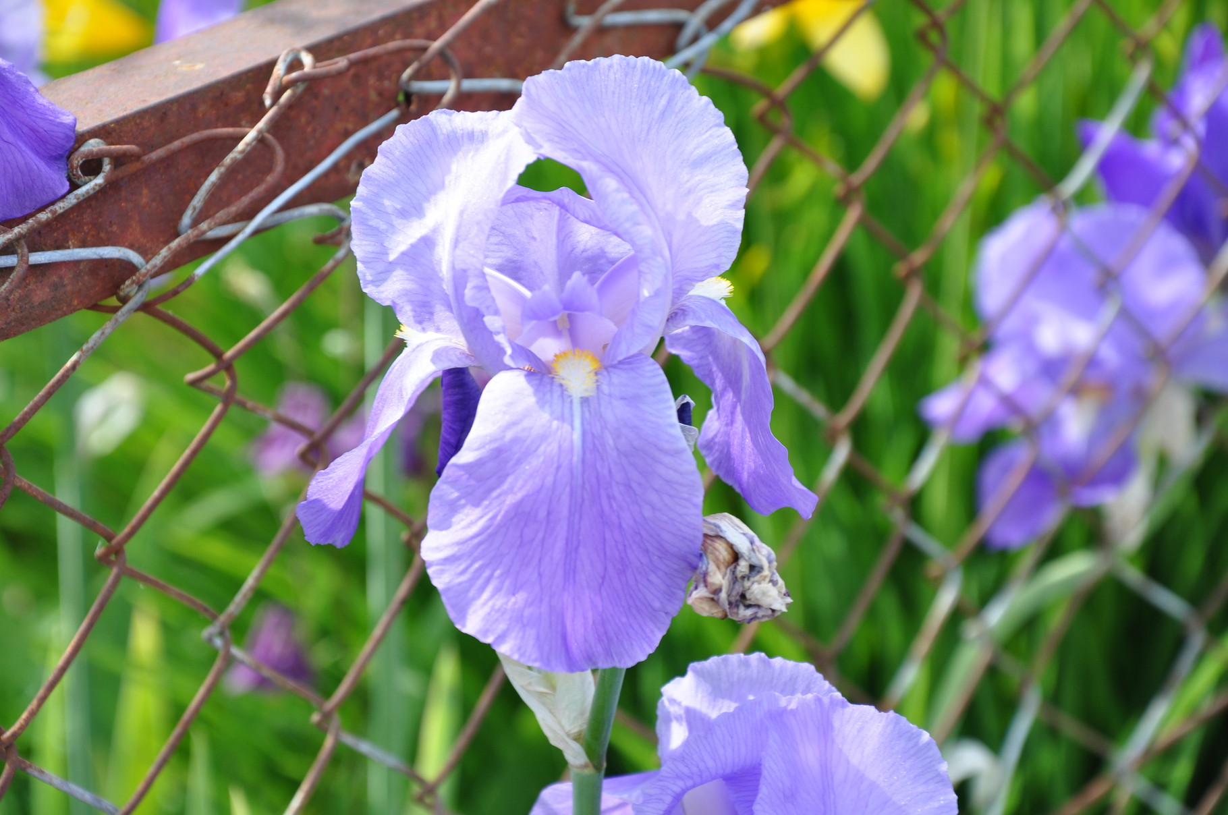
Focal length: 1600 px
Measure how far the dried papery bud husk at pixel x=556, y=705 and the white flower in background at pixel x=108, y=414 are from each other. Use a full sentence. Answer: The distance from the dried papery bud husk at pixel x=556, y=705 to the white flower in background at pixel x=108, y=414 is 46.1 centimetres.
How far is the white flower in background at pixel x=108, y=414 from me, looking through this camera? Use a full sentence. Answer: Measured from the camera, the white flower in background at pixel x=108, y=414 is 70.0 centimetres away.
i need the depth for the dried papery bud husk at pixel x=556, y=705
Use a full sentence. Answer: Relative to the camera, the dried papery bud husk at pixel x=556, y=705 sits at a depth of 29.3 centimetres.
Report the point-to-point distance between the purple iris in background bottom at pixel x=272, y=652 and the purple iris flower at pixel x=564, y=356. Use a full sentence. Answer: The distance of the purple iris in background bottom at pixel x=272, y=652 from the purple iris flower at pixel x=564, y=356 is about 46.3 centimetres.
